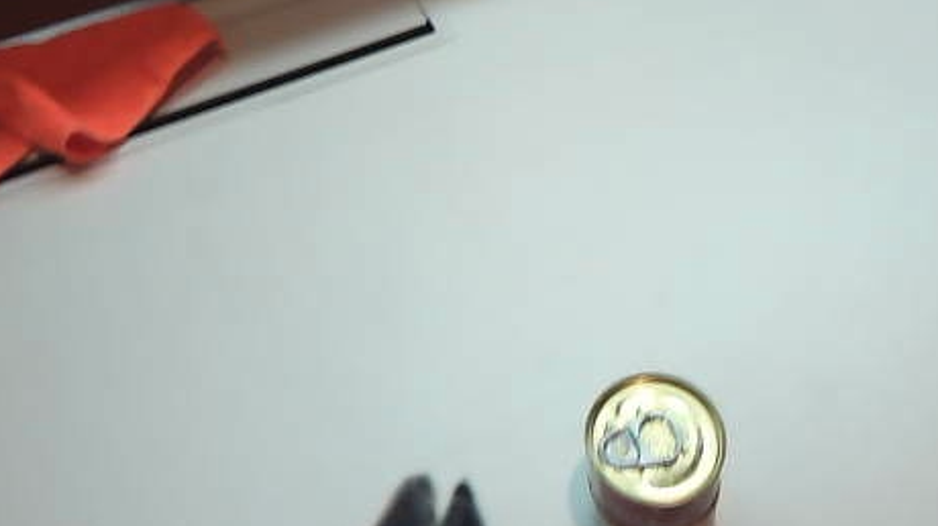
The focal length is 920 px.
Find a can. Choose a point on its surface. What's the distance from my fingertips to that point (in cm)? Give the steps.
Where the fingertips would meet: at (438, 518), depth ≈ 9.5 cm
Can: at (655, 431), depth ≈ 36.3 cm
Forward = object depth - fingertip depth = 36.3 - 9.5 = 26.8 cm
Right of the fingertips ≈ 5.9 cm
Down from the fingertips ≈ 7.3 cm
Straight-line distance = sqrt(forward^2 + right^2 + down^2) = sqrt(26.8^2 + 5.9^2 + 7.3^2) = 28.4 cm
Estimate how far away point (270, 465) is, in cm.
44.7
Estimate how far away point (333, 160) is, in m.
0.59
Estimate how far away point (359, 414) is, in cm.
46.2
